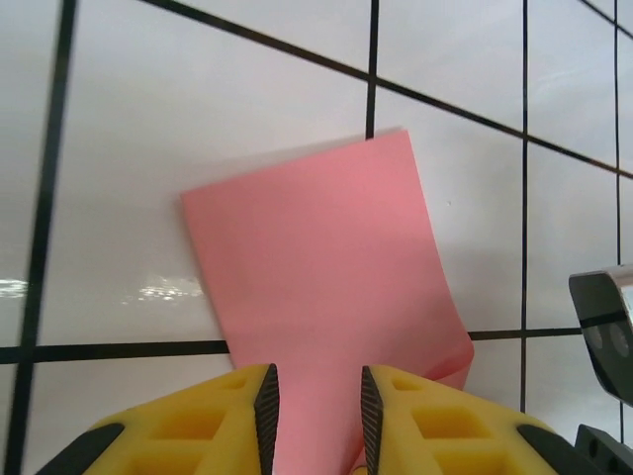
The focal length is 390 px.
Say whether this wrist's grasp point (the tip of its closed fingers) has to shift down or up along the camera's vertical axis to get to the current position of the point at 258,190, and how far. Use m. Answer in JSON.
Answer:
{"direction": "up", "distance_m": 0.050}

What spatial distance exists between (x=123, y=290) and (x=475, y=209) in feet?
0.483

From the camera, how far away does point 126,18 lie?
10.9cm

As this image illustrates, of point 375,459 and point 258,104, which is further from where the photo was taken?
point 258,104

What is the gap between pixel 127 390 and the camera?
104 millimetres

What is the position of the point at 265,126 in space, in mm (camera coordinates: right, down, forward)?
(-16, -37, 128)

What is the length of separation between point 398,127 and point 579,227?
140mm

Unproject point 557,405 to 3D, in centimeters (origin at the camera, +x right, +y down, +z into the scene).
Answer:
(12.7, 8.7, 20.3)

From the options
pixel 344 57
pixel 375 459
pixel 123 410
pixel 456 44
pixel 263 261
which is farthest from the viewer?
pixel 456 44

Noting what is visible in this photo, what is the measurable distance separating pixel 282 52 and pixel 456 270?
0.368ft

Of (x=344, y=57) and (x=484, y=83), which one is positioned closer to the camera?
(x=344, y=57)

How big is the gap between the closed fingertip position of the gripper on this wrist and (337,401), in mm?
49

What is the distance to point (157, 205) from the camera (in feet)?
0.362

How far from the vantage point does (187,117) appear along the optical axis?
0.380ft

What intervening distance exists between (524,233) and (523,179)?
0.027 metres

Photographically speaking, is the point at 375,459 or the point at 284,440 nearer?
the point at 375,459

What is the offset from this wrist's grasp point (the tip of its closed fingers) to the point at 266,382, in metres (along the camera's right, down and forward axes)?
(-0.011, -0.005, -0.013)

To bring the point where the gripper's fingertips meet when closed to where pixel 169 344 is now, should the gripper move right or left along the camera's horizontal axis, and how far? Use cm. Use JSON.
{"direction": "left", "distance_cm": 4.2}

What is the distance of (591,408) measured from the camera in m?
0.220

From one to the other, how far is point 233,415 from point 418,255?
0.362 ft

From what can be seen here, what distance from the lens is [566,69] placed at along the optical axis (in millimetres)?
224

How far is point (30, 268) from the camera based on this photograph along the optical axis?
0.312 ft

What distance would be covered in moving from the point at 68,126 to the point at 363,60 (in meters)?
0.104

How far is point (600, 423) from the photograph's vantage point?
0.732ft

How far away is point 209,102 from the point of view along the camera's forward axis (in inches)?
4.70

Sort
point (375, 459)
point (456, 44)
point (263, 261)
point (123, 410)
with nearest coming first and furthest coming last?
point (375, 459) → point (123, 410) → point (263, 261) → point (456, 44)

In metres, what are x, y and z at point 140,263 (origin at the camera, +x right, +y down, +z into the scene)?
(-0.048, 0.007, 0.108)
